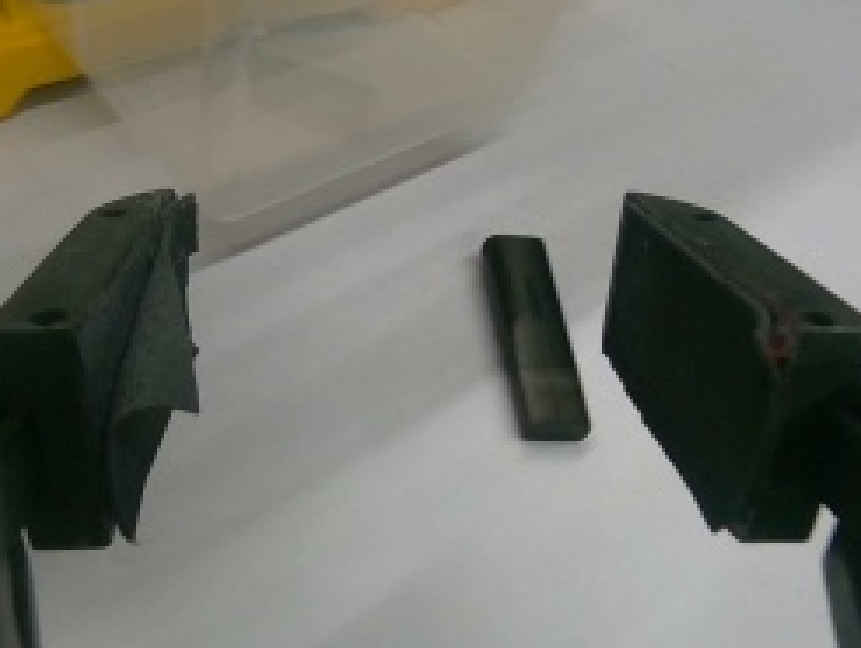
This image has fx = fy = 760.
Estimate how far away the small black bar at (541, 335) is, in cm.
20.4
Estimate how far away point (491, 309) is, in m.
0.207
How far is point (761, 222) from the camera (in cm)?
25.1
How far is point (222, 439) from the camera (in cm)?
16.9
